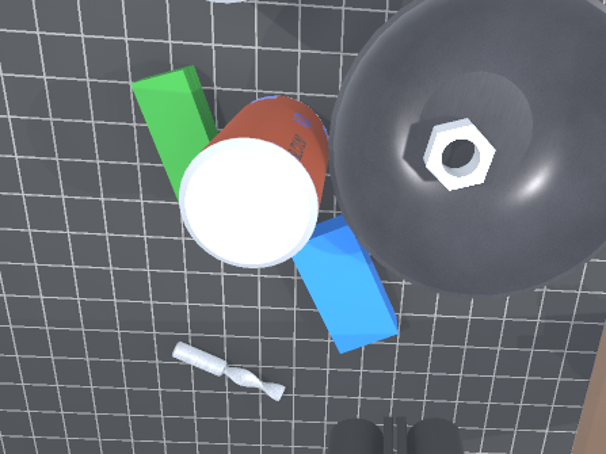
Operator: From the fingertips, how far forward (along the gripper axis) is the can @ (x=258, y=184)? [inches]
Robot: 5.8
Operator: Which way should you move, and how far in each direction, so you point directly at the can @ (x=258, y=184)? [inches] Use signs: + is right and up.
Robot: [-2.4, +0.6]
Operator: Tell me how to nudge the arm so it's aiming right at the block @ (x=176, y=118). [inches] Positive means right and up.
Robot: [-5.1, +1.0]
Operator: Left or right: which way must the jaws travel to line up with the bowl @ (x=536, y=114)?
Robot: right
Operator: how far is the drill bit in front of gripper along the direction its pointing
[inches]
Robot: 10.0
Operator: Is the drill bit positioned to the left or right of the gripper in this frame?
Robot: left
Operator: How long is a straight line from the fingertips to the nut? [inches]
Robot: 10.3
